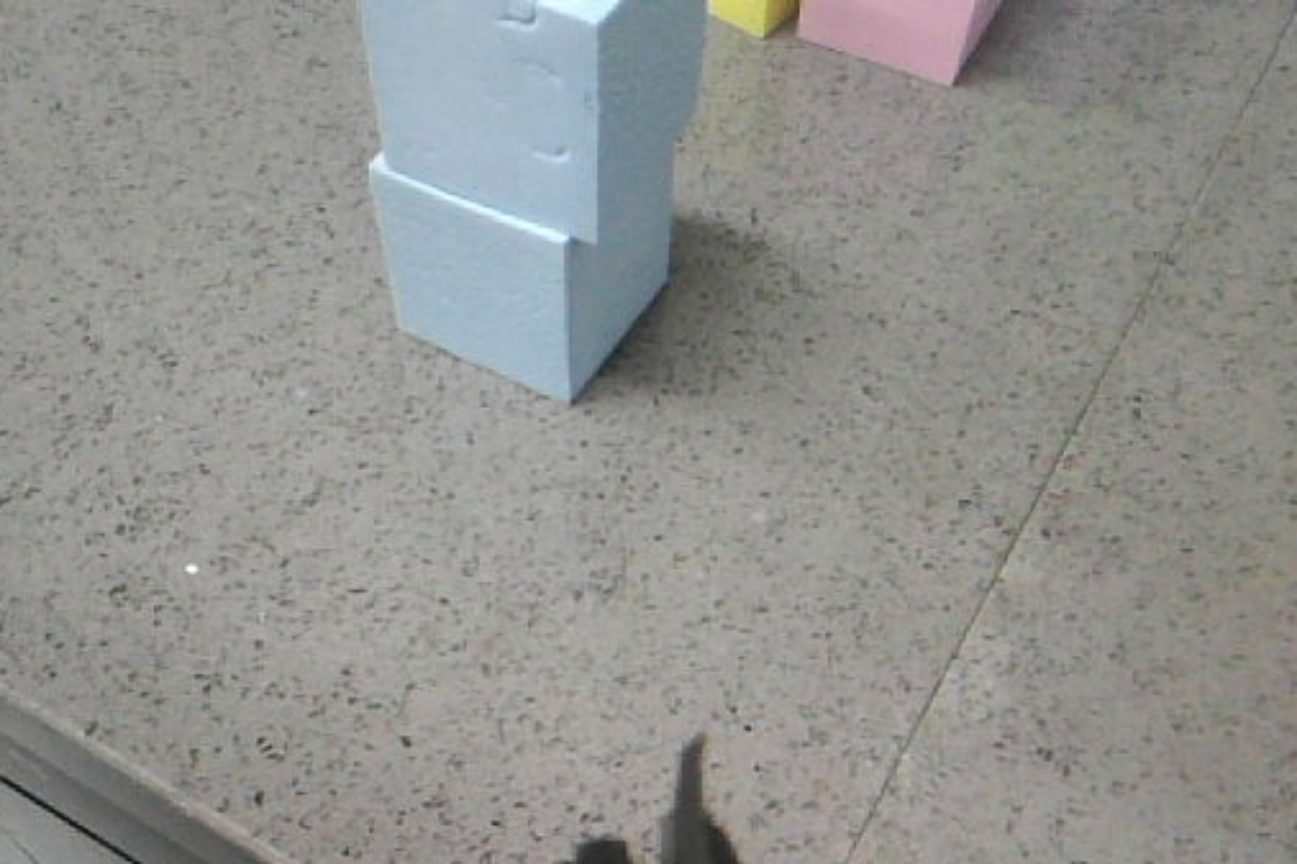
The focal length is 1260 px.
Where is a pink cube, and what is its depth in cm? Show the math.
Pixel: (924, 52)
Edges: (813, 42), (977, 42)
Apparent size = 977 − 813 = 164 px
Real size ≈ 5.7 cm
Depth = focal length × real size / apparent size = 1260 × 5.7 / 164 = 43.8 cm
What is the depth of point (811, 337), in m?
0.38
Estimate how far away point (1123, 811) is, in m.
0.30
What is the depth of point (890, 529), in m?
0.34
